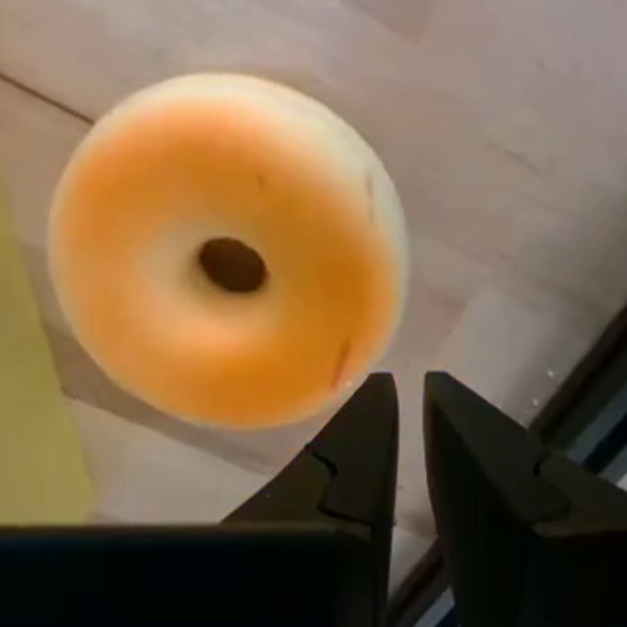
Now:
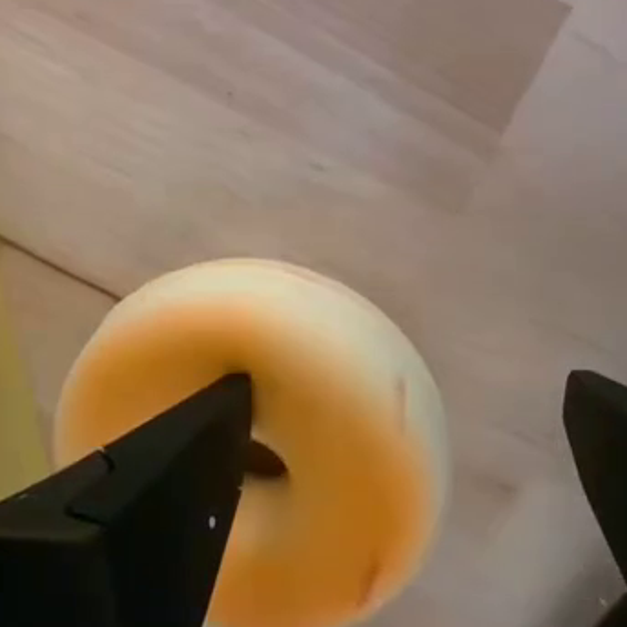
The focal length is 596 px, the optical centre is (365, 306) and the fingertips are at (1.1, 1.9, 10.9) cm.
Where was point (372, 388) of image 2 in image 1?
[342, 181]
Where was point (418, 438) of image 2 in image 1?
[384, 231]
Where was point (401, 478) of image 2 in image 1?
[366, 269]
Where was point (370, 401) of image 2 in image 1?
[341, 192]
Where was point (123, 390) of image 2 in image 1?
[110, 193]
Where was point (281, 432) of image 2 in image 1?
[258, 229]
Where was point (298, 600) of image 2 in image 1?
[274, 390]
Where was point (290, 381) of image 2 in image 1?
[268, 180]
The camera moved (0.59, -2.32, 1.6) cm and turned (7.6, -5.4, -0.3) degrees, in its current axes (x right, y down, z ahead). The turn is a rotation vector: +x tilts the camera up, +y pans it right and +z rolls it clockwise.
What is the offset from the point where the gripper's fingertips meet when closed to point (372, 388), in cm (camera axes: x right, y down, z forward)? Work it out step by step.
In image 1: (342, 181)
Lens distortion: small
Without the rotation = (342, 181) rotated by (-7.6, 5.4, 0.3) degrees = (399, 262)
Parallax in y = 262 - 388 = -126 px
Pixels from centre = 262 - 306 = -44 px
Depth = (focal length * move down - pixels from centre * move ahead) / parallax = (596 * (-2.32) - (-44) * 1.6) / (-126) = (-1382.72 - (-70.4)) / (-126) = -1312.32 / (-126) = 10.4 cm
Right of the camera = (x - centre x) * depth / focal length = (372 - 365) * 10.4 / 596 = 0.1 cm
Down from the camera = (y - centre y) * depth / focal length = (388 - 306) * 10.4 / 596 = 1.4 cm
From the fingertips = (right, down, depth) - fingertips = (0.1, 1.4, 10.4) - (1.1, 1.9, 10.9) = (-1.0, -0.5, -0.5) cm
Would closing now pinch that exact spot? yes
